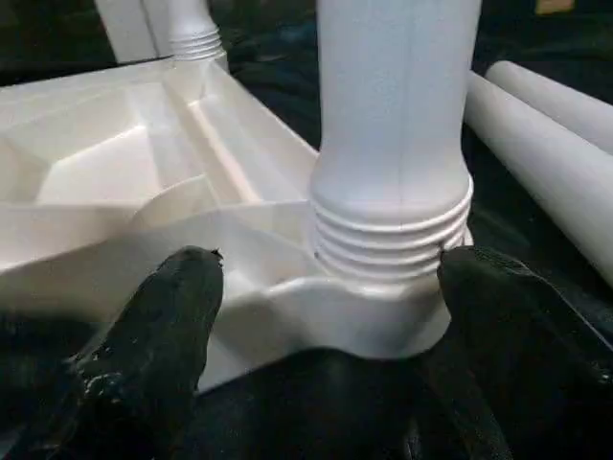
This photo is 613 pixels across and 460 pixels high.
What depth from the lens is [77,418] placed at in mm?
51

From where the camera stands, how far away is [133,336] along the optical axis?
0.064 metres

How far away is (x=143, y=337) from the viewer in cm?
6.4

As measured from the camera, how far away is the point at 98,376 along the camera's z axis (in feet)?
0.185

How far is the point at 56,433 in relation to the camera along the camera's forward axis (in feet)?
0.163

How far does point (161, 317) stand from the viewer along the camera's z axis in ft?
0.228

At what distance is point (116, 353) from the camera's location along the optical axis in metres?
0.061
